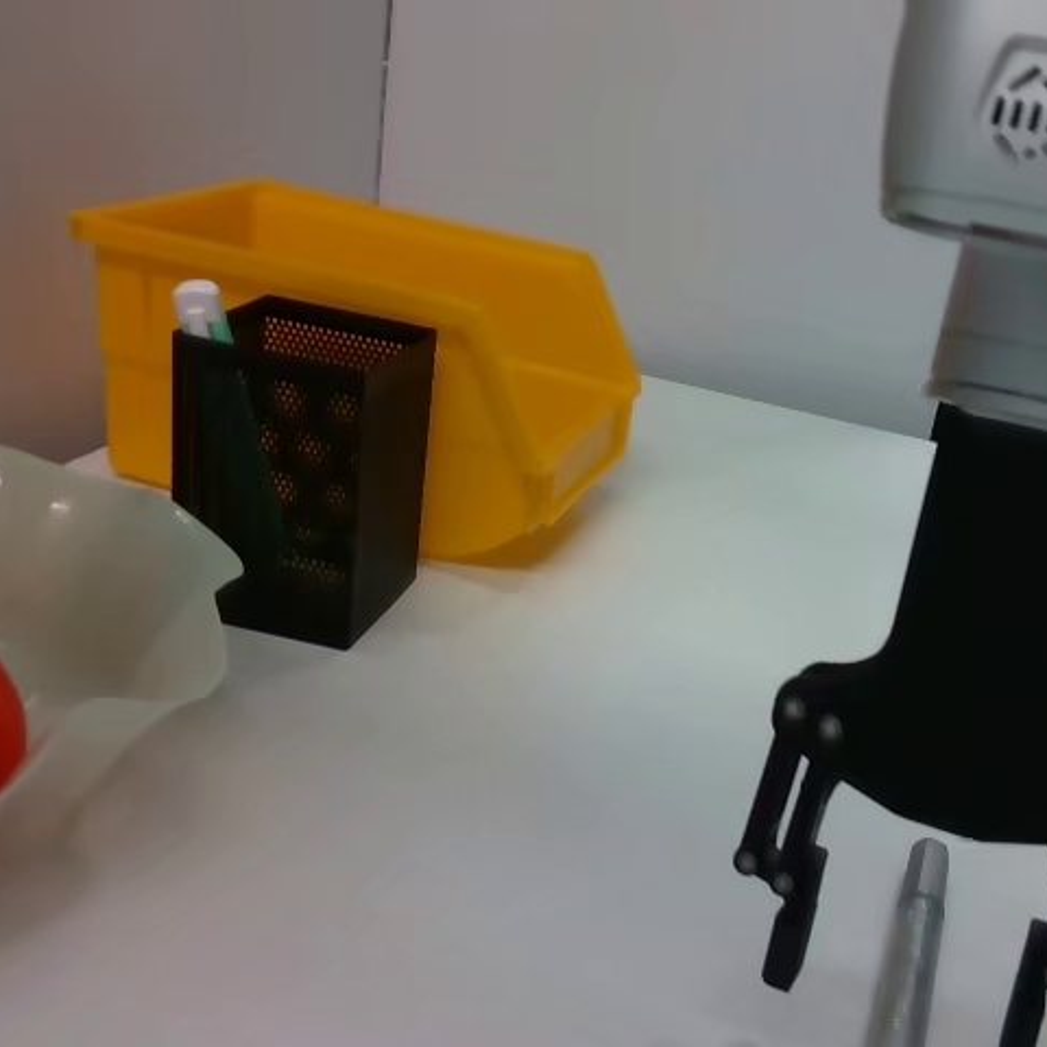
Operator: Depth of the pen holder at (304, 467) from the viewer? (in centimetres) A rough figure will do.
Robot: 47
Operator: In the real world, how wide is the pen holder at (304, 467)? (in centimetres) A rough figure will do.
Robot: 10
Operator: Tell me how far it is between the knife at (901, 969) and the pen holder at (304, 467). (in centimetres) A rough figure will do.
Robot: 26
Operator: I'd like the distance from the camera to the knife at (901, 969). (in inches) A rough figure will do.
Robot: 14
